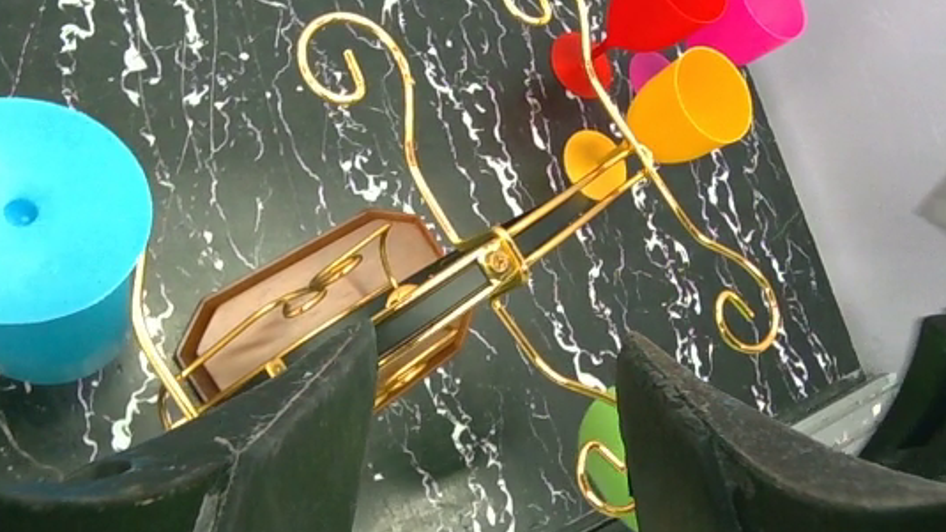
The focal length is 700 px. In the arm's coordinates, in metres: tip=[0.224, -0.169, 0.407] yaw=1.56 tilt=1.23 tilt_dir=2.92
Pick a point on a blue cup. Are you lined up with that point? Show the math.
Blue cup: pixel (48, 193)
Where the gripper would land if lowered straight down: (221, 431)
Error right in the picture ≈ -0.099 m
Error up in the picture ≈ 0.059 m
Picture right, in the arm's axes = (cos(yaw), sin(yaw)) = (cos(1.56), sin(1.56)) = (0.011, 1.000)
Picture up, in the arm's axes = (-sin(yaw), cos(yaw)) = (-1.000, 0.011)
Move = error right × picture right + error up × picture up = -0.099 × (0.011, 1.000) + 0.059 × (-1.000, 0.011) = (-0.060, -0.098) m
New position = tip + move = (0.224, -0.169) + (-0.060, -0.098) = (0.164, -0.267) m
Length of the move = √((-0.060)² + (-0.098)²) = 0.115 m
Lined up (within 0.02 m)? 0.115 ≥ 0.02, so no
